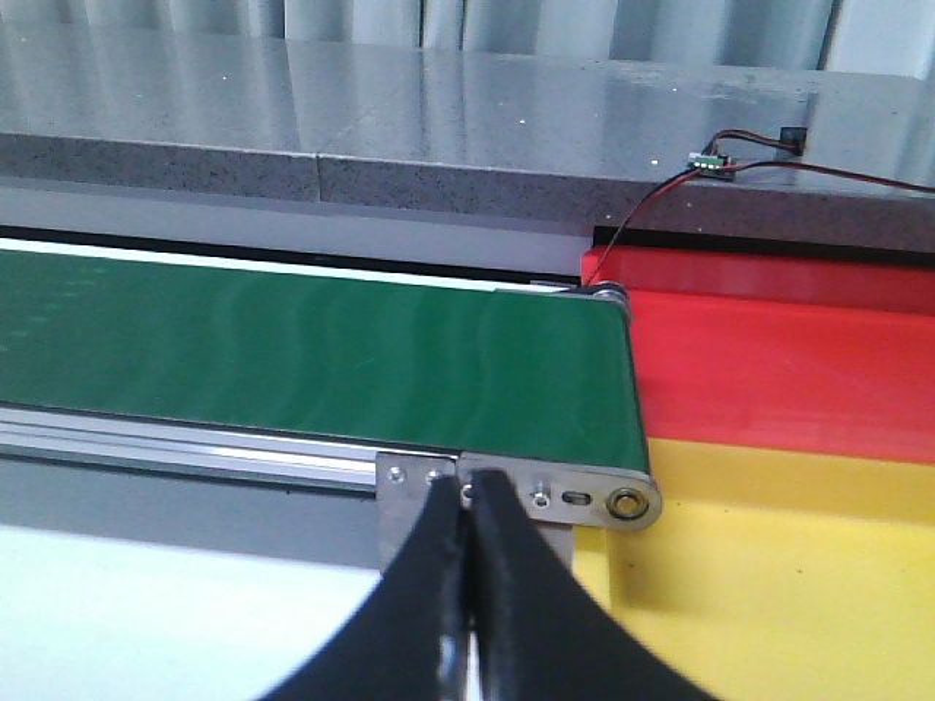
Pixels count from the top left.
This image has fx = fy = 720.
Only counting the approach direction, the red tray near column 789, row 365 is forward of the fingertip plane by 35 cm.
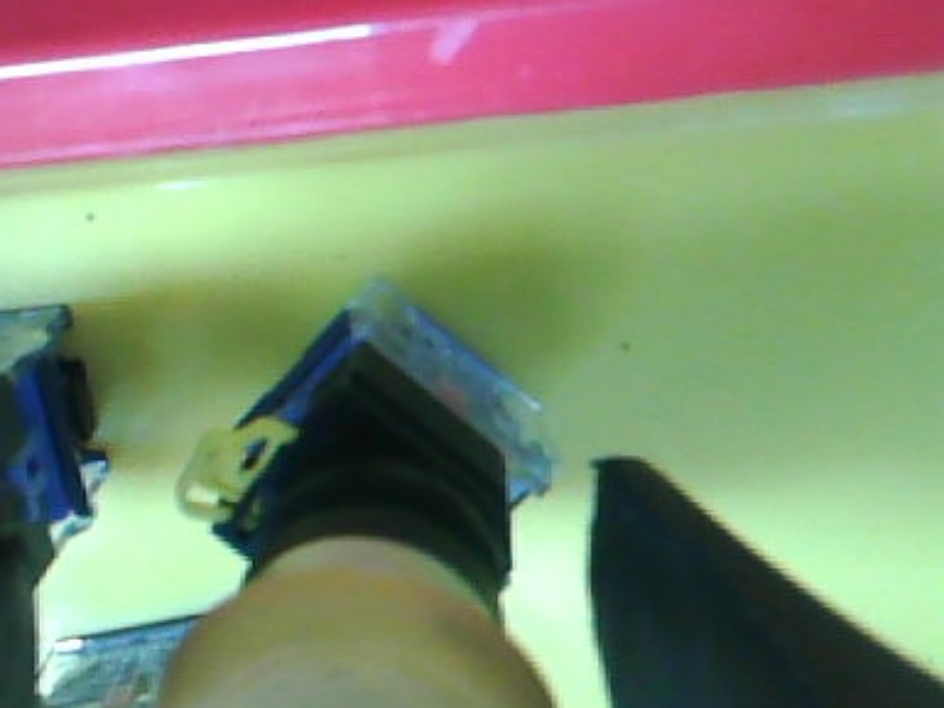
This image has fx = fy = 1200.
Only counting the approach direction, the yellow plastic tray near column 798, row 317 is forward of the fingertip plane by 6 cm.
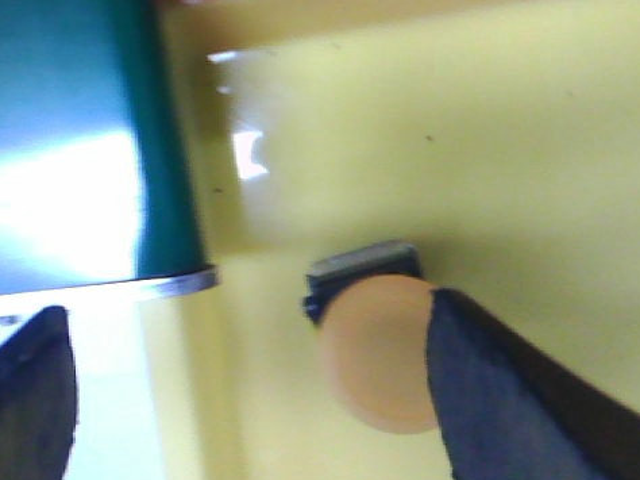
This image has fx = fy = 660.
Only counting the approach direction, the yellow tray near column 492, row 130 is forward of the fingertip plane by 13 cm.
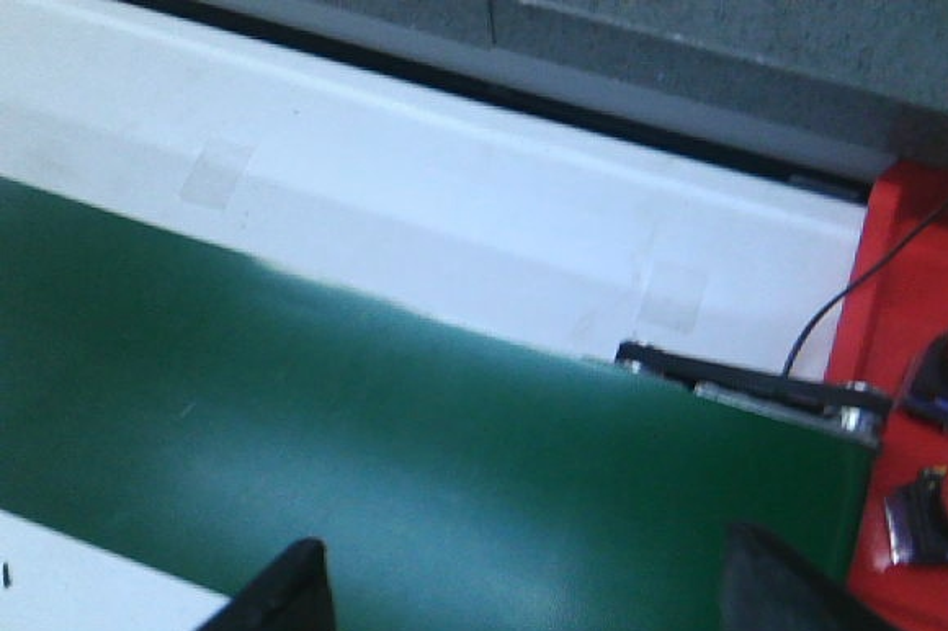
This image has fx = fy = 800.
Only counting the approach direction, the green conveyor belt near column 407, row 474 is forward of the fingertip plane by 20 cm.
